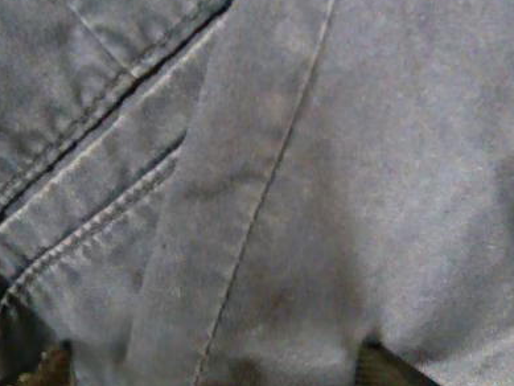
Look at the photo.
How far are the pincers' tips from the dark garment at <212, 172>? ~44 millimeters
